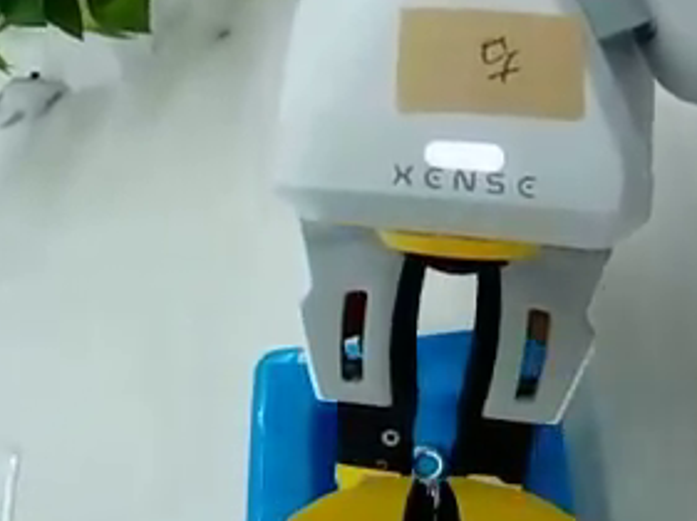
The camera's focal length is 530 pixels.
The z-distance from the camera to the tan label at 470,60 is 6.8 cm.
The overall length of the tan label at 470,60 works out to 2.5 cm.
